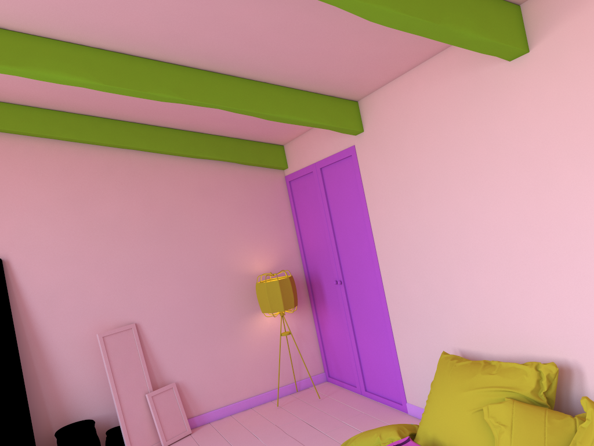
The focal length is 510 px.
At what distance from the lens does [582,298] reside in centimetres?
298

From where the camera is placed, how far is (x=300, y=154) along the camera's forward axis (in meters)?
5.88

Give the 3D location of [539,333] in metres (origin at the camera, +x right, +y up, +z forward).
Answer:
(1.55, -0.67, 3.30)

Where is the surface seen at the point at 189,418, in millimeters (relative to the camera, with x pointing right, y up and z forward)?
(-1177, -2077, 5628)

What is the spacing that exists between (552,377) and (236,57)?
3.02 metres

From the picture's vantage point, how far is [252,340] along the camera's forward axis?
19.7 feet

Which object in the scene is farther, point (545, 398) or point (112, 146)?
point (112, 146)

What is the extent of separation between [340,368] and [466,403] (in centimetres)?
283

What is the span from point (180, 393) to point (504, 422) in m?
3.70

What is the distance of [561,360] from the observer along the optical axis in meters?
3.19

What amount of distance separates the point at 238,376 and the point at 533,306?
3.60m

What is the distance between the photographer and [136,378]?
17.4ft

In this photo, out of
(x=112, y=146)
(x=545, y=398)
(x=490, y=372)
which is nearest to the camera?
(x=545, y=398)

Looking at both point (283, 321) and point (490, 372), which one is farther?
point (283, 321)

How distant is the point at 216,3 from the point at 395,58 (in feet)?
4.52

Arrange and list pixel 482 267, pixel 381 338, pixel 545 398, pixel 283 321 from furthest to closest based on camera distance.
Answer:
pixel 283 321 > pixel 381 338 > pixel 482 267 > pixel 545 398

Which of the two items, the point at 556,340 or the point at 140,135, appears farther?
the point at 140,135

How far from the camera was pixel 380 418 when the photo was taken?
16.0 ft

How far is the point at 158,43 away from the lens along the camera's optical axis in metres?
3.65

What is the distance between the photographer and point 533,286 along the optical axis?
3.27 m

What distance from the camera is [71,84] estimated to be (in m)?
3.77

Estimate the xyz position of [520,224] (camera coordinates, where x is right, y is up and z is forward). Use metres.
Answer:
(1.42, 0.03, 3.28)

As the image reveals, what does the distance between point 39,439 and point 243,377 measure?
213 centimetres
